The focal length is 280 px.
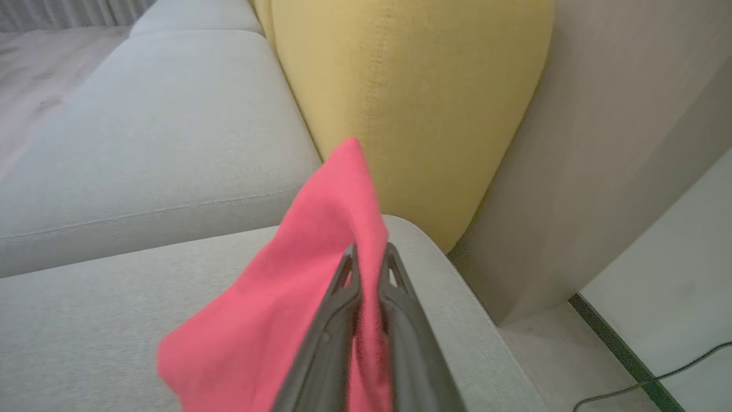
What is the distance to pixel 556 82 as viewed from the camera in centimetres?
42.6

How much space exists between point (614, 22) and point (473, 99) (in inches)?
7.79

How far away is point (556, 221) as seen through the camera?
1.615 feet

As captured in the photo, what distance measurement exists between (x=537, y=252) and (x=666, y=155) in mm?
241

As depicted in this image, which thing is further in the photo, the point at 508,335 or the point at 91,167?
the point at 508,335

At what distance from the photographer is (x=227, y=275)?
308 mm

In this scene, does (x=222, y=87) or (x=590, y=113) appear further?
(x=222, y=87)

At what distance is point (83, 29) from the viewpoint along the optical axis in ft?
7.584

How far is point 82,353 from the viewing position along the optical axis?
0.231 meters

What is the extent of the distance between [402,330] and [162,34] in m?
1.397

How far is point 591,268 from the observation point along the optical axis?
613 millimetres

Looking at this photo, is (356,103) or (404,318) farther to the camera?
(356,103)

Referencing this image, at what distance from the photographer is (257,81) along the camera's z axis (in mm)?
738

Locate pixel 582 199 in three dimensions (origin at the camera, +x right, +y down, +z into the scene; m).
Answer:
(0.347, -0.047, 0.444)

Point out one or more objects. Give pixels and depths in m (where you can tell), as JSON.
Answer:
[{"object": "red garment", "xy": [303, 285]}, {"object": "floor cable", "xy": [659, 378]}, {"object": "pale wall panel", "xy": [617, 143], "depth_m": 0.382}]

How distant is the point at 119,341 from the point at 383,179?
1.238ft

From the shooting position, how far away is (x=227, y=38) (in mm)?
997

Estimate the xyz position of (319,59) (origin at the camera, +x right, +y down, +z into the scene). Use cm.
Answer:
(-8.5, -31.1, 51.4)
